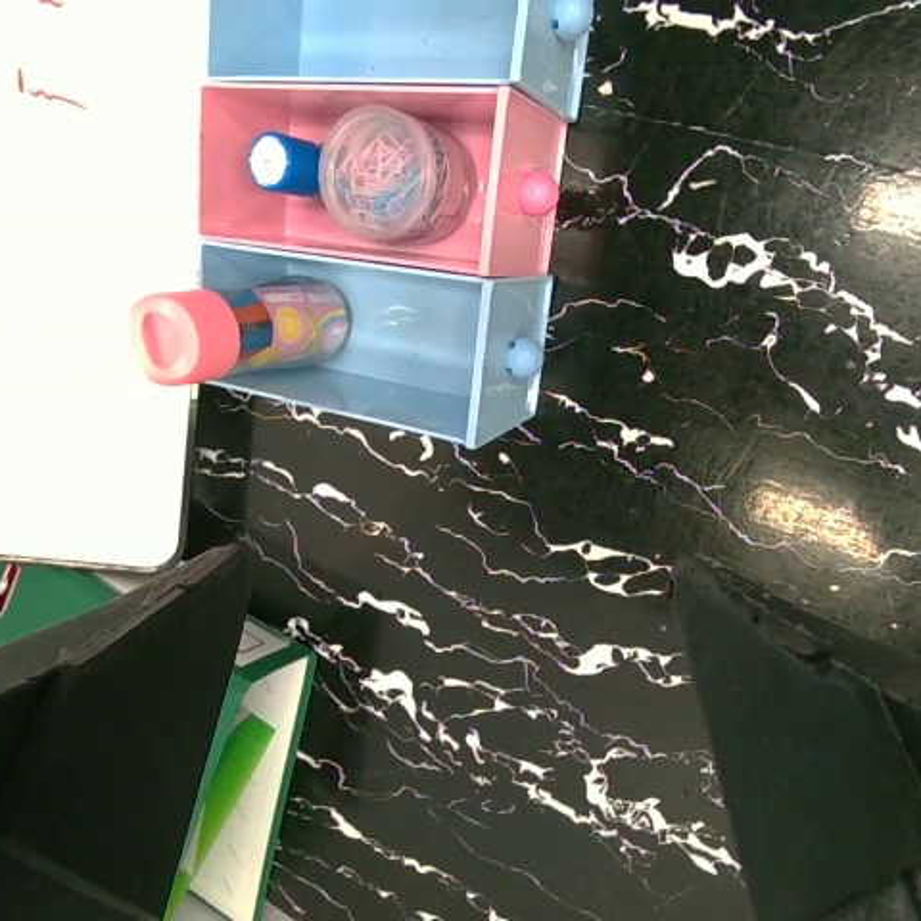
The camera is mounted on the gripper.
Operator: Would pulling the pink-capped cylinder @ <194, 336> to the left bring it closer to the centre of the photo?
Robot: no
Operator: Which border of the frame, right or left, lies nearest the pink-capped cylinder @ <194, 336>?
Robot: left
